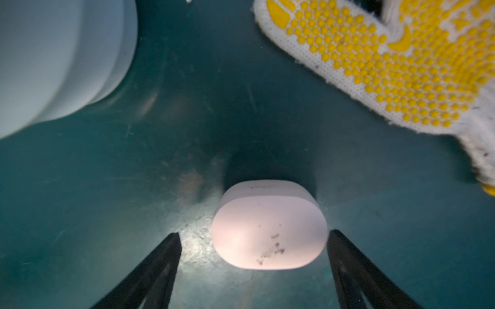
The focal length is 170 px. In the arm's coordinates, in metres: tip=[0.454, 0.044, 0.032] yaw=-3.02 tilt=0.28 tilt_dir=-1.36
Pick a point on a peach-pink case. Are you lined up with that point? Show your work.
Peach-pink case: at (267, 214)
Where the gripper would land: (247, 239)
Offset right in the image ≈ 0.010 m
Offset up in the image ≈ 0.018 m
Image right, in the arm's axes = (cos(yaw), sin(yaw)) = (cos(-3.02), sin(-3.02)) = (-0.993, -0.121)
Image up, in the arm's axes = (-sin(yaw), cos(yaw)) = (0.121, -0.993)
Move = offset right × image right + offset up × image up = 0.010 × (-0.993, -0.121) + 0.018 × (0.121, -0.993) = (-0.008, -0.019) m
Goal = tip + move = (0.454, 0.044) + (-0.008, -0.019) = (0.446, 0.025) m
Length of the move = √((-0.008)² + (-0.019)²) = 0.021 m
Lined up (within 0.02 m)? 0.021 ≥ 0.02, so no
